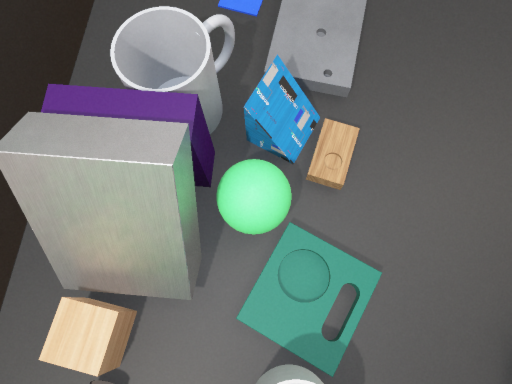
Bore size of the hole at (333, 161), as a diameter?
2 centimeters.
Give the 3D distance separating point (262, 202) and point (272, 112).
9 centimeters.
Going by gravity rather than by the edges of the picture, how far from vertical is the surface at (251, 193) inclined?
79 deg.
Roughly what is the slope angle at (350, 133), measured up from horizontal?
0 deg.
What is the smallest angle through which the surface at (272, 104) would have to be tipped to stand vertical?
38 deg.
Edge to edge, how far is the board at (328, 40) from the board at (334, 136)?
4 centimeters.
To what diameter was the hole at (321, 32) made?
1 centimeter.
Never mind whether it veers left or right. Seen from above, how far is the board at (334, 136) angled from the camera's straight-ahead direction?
21 deg.
